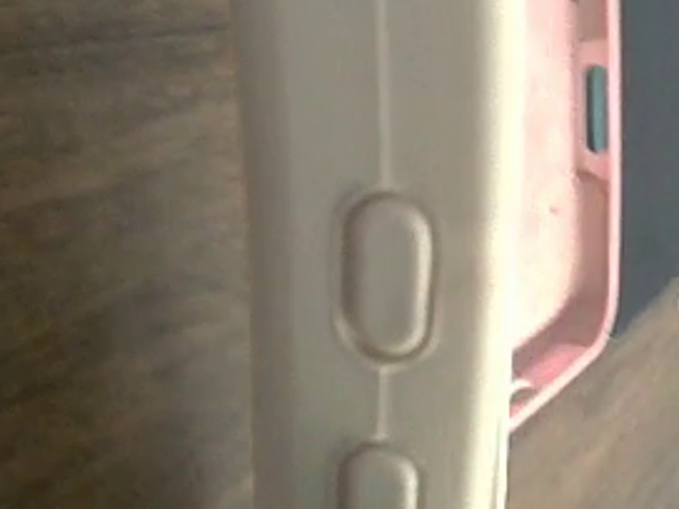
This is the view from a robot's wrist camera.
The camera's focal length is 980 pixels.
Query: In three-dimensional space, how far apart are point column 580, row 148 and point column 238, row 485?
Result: 4.5 inches
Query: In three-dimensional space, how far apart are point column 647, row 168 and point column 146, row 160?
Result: 6.3 inches
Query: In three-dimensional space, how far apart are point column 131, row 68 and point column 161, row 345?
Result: 1.4 inches
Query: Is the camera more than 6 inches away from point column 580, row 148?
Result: Yes
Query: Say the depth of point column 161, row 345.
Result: 5.1 inches
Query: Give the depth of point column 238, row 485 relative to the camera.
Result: 5.7 inches
